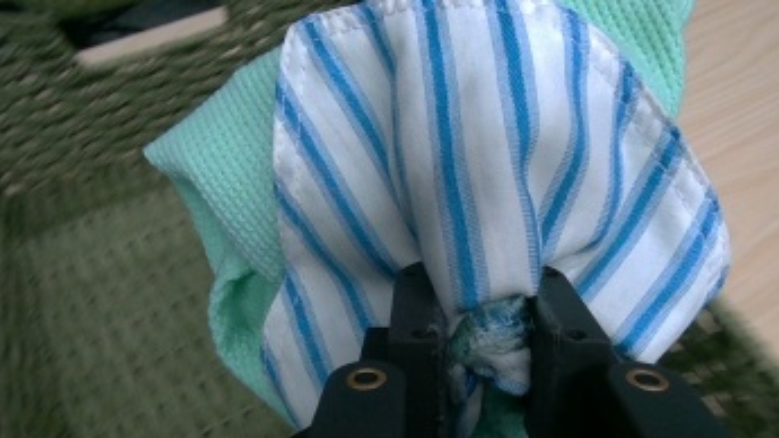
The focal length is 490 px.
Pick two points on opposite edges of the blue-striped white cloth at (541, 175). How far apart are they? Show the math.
True size ~ 8.5 cm
Opposite edges: (281, 223), (688, 149)
Apparent size = sqrt((688 - 281)**2 + (223 - 149)**2) = 414 px
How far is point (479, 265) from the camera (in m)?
0.088
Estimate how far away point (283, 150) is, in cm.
9.7
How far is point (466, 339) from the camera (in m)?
0.090
